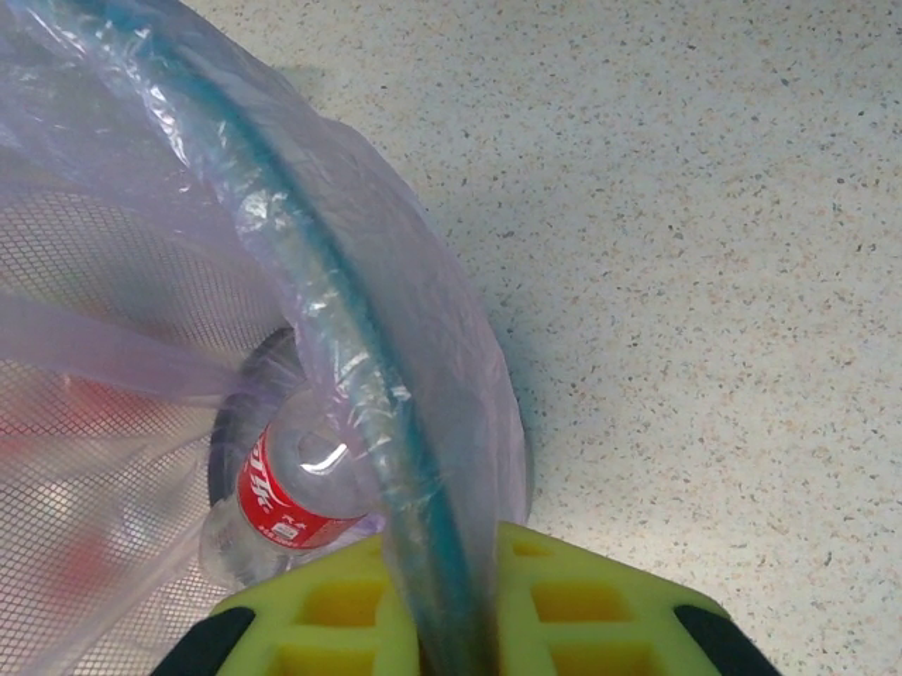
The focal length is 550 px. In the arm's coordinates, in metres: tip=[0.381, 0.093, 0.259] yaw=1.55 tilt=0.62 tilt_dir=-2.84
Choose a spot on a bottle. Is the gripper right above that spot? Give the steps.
Bottle: pixel (299, 506)
Going straight down, the gripper lands at: (552, 451)
Gap right in the picture: about -0.090 m
Gap up in the picture: about -0.012 m
Picture right, in the arm's axes = (cos(yaw), sin(yaw)) = (cos(1.55), sin(1.55)) = (0.021, 1.000)
Picture up, in the arm's axes = (-sin(yaw), cos(yaw)) = (-1.000, 0.021)
Move = gap right * picture right + gap up * picture up = -0.090 * (0.021, 1.000) + (-0.012) * (-1.000, 0.021) = (0.010, -0.090) m
Goal = tip + move = (0.381, 0.093) + (0.010, -0.090) = (0.391, 0.003) m
Distance to move = sqrt(0.010^2 + (-0.090)^2) = 0.091 m
Lined up (within 0.02 m)? 0.091 >= 0.02, so no
